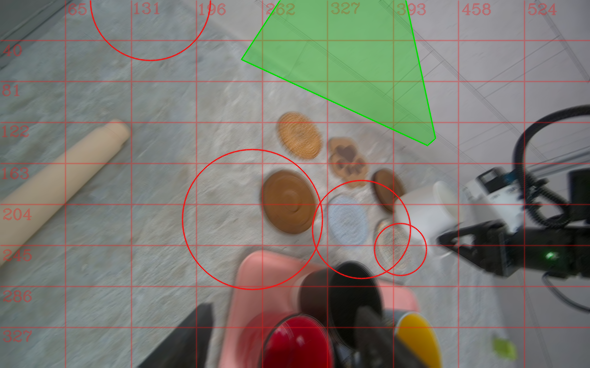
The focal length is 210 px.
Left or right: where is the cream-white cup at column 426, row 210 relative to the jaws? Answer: Right
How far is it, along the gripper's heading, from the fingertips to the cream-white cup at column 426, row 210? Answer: 270 millimetres
